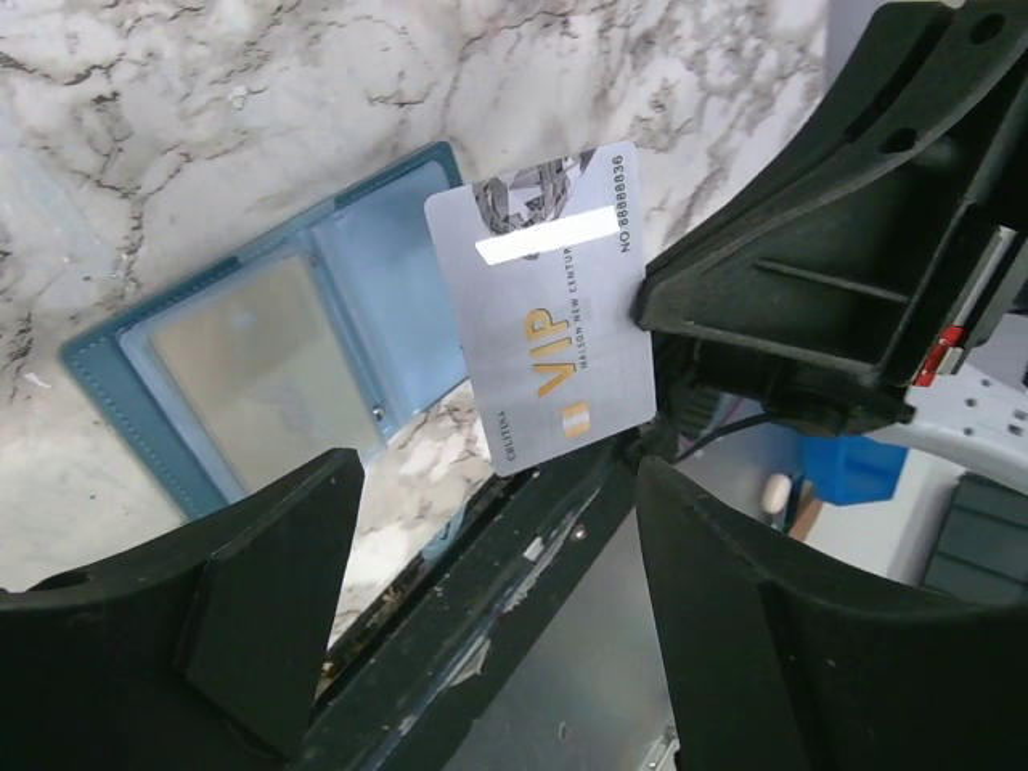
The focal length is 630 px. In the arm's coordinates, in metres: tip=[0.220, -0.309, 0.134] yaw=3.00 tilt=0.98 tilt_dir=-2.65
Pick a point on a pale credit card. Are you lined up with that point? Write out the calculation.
Pale credit card: pixel (537, 244)
Spot straight below the gripper: (257, 378)
Gap right in the image ~ 0.025 m
Gap up in the image ~ 0.050 m
Image right, in the arm's axes = (cos(yaw), sin(yaw)) = (cos(3.00), sin(3.00)) = (-0.990, 0.141)
Image up, in the arm's axes = (-sin(yaw), cos(yaw)) = (-0.141, -0.990)
Move = gap right * image right + gap up * image up = 0.025 * (-0.990, 0.141) + 0.050 * (-0.141, -0.990) = (-0.032, -0.046) m
New position = tip + move = (0.220, -0.309) + (-0.032, -0.046) = (0.188, -0.355) m
Length of the move = sqrt((-0.032)**2 + (-0.046)**2) = 0.056 m
Lined up (within 0.02 m)? 0.056 >= 0.02, so no
